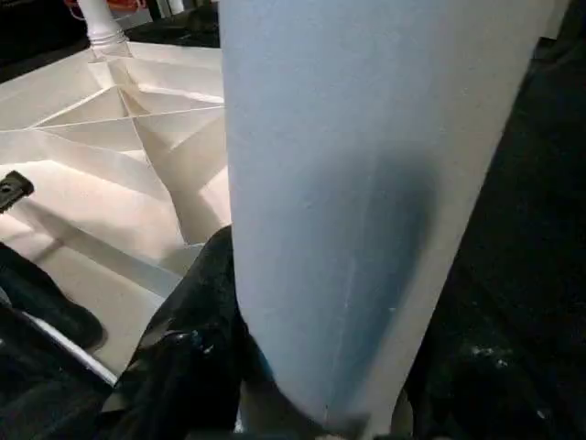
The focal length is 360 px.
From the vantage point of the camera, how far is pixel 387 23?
0.037 metres

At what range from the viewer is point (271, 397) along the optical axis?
2.94 inches

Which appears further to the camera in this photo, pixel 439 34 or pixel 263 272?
pixel 263 272

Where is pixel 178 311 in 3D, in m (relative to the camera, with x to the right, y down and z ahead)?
(-0.021, 0.017, 0.068)

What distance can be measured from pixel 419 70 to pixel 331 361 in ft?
0.158

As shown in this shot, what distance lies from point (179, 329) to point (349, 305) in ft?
0.099

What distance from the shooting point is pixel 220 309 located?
0.068m

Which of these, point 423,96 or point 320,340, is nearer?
point 423,96

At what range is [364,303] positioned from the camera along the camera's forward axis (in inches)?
2.20

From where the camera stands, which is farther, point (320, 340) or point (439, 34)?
point (320, 340)

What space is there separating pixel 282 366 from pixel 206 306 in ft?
0.060

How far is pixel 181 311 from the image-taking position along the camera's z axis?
2.65 inches

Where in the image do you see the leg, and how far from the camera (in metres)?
(366, 183), 0.046 metres

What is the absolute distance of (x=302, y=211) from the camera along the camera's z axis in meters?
0.050

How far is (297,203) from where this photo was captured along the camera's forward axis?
0.050m

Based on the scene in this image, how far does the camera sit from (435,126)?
0.042 m

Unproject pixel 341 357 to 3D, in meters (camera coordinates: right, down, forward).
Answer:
(0.009, 0.024, 0.062)

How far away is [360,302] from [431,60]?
3.5 centimetres
